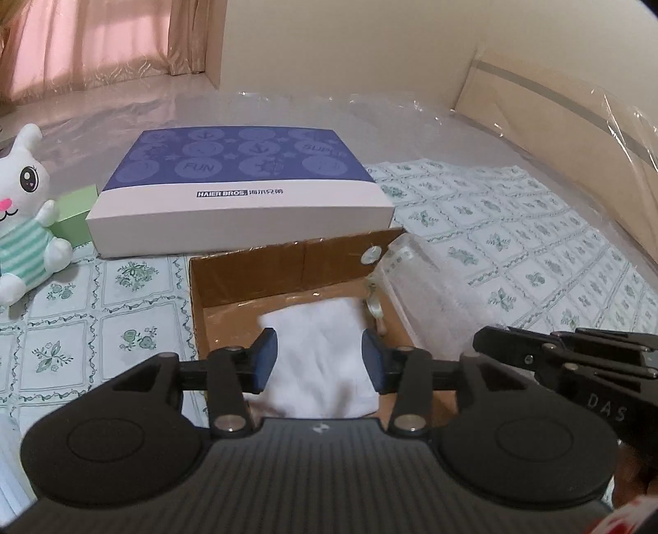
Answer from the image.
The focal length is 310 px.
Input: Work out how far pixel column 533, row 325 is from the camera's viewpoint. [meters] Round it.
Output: 0.31 m
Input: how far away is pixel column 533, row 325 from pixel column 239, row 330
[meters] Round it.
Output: 0.35 m
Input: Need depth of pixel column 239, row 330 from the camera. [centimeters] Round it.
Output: 26 cm
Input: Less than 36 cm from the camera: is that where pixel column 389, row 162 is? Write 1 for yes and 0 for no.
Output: 0
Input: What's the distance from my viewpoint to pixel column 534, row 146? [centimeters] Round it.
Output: 107 cm
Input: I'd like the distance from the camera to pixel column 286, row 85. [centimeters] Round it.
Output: 104 cm
